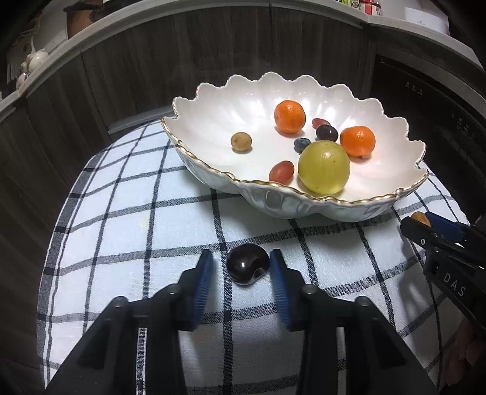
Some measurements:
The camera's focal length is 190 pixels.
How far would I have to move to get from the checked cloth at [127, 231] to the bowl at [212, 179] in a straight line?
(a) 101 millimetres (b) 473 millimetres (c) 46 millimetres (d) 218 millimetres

(a) 101 millimetres

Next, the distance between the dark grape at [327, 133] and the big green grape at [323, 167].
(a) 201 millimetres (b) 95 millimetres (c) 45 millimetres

(b) 95 millimetres

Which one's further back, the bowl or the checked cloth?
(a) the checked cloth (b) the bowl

(a) the checked cloth

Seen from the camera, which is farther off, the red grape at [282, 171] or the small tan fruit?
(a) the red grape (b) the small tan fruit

(b) the small tan fruit

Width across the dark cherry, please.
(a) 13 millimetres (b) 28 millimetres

(b) 28 millimetres

